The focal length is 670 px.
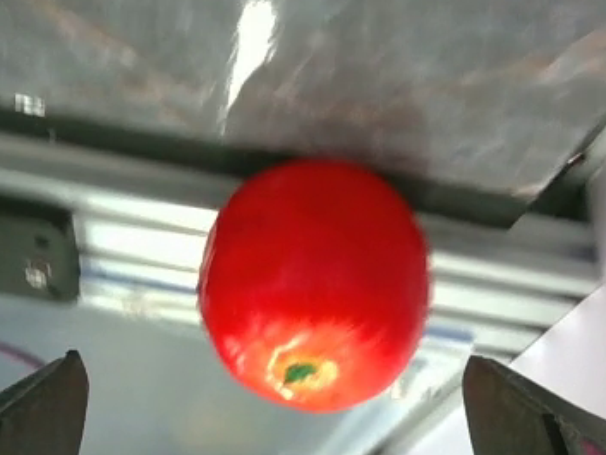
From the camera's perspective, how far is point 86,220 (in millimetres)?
263

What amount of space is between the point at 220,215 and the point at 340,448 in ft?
1.008

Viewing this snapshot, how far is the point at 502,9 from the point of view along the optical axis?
0.173 m

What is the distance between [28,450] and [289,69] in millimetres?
125

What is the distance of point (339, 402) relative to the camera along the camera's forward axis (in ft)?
0.688

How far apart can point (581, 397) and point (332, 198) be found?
147 millimetres

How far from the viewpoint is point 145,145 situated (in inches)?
9.53

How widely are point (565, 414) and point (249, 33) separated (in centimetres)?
12.7

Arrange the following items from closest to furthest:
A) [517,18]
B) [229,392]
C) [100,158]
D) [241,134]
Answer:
[517,18]
[241,134]
[100,158]
[229,392]

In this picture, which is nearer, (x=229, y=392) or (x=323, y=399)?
(x=323, y=399)

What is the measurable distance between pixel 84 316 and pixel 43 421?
227mm

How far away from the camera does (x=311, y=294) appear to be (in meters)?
0.188

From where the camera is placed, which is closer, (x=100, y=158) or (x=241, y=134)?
(x=241, y=134)

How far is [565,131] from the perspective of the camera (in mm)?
206

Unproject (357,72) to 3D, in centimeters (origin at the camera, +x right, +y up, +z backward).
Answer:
(1.5, 4.3, -19.4)

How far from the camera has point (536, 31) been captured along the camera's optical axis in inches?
6.99

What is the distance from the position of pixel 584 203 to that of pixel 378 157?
0.116m

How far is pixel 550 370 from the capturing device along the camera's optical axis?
0.297m

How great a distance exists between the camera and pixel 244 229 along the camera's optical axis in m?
0.201

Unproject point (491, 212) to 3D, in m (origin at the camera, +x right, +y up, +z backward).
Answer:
(0.073, 0.006, -0.264)

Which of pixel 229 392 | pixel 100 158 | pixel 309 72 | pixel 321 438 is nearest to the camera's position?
pixel 309 72

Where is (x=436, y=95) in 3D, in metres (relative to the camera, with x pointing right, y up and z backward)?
(0.038, 0.038, -0.198)
